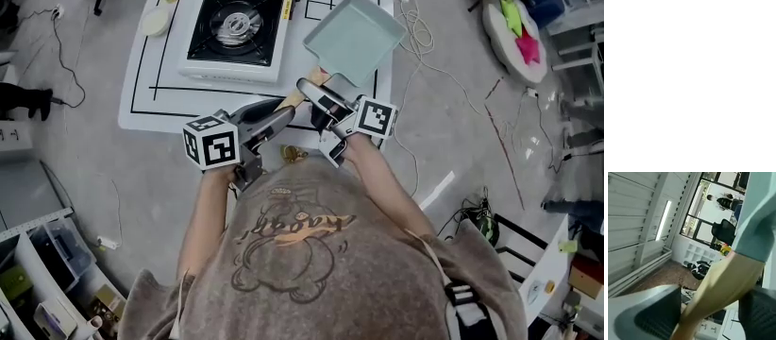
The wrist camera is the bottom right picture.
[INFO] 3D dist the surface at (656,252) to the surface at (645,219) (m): 1.65
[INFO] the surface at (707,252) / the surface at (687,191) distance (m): 2.34
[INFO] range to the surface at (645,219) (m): 2.89
